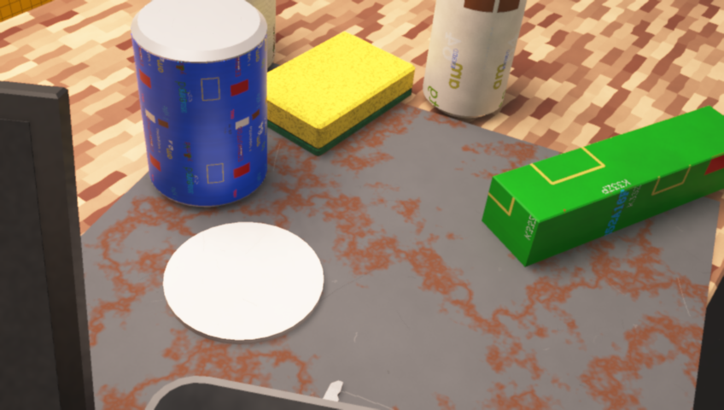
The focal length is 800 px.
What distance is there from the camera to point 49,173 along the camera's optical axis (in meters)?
0.238

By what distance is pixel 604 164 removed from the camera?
1.601ft

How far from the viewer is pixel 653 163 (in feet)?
1.616

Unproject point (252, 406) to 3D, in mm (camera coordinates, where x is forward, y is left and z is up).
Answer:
(321, 44, -81)

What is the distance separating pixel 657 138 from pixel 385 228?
0.188 m

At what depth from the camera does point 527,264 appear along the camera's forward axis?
1.535 ft

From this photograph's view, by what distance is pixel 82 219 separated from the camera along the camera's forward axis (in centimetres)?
47.3

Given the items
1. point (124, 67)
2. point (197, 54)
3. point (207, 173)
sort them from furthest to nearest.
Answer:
point (124, 67) → point (207, 173) → point (197, 54)

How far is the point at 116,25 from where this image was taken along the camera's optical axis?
25.14 inches

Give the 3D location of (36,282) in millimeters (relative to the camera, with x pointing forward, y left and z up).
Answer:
(256, 105, -25)

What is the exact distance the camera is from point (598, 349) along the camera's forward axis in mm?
428

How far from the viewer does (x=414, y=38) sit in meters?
0.661

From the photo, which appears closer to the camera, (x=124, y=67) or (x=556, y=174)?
(x=556, y=174)

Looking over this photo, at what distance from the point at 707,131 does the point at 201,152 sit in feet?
1.073

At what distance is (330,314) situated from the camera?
43.1 centimetres

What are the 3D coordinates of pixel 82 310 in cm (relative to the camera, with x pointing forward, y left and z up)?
(26.6, 9.3, -3.5)

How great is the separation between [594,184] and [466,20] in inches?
5.43

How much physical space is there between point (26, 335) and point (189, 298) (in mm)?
162

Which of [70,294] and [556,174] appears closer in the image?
[70,294]

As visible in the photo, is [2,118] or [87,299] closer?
[2,118]

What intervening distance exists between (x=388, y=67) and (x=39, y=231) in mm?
364

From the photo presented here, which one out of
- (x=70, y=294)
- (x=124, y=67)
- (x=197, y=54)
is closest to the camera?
(x=70, y=294)
